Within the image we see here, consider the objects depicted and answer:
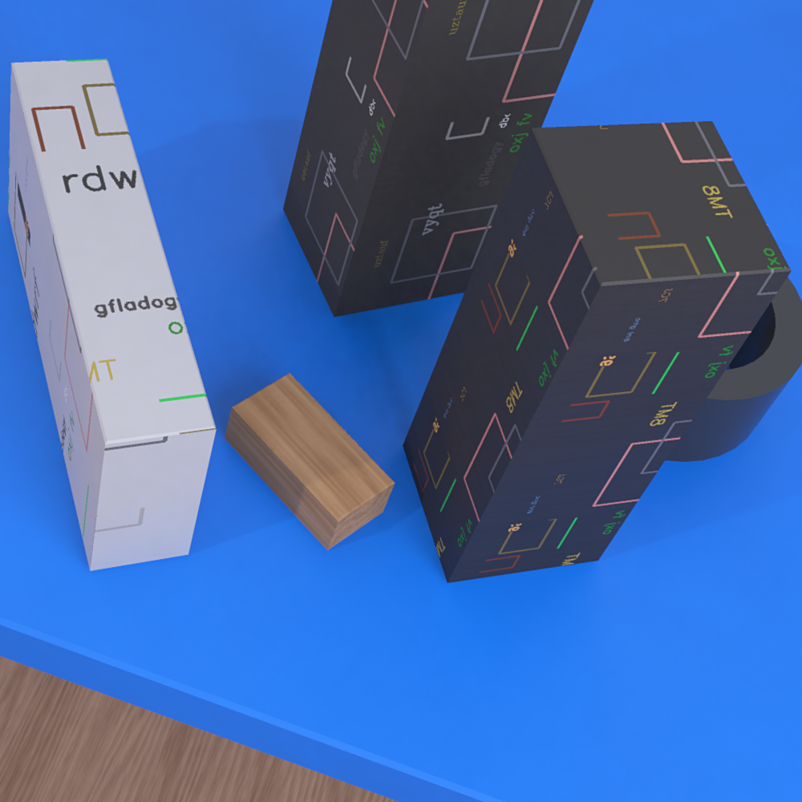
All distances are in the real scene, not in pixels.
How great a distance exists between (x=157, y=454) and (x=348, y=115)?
6.94 inches

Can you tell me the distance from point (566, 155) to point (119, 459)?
18.2 centimetres

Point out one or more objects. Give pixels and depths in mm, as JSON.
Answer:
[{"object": "block", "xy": [308, 460], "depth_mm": 590}]

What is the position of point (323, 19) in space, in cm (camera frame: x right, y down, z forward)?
(-4.1, -20.1, 78.4)

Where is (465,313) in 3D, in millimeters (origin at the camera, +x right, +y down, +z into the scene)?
(24, -32, 553)

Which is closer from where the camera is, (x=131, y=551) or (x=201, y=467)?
(x=201, y=467)

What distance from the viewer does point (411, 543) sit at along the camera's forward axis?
607 millimetres

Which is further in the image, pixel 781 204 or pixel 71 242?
pixel 781 204

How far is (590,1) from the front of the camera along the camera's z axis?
1.833 ft

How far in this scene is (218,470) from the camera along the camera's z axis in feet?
1.990

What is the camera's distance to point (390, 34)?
21.97 inches

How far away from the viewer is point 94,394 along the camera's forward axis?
0.508 metres

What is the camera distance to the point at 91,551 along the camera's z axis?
1.830 ft

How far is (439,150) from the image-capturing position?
1.959 ft

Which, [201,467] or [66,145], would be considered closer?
[201,467]

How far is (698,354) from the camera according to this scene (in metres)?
0.501

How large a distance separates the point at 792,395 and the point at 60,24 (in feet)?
1.314

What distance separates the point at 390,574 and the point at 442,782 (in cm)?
8.7
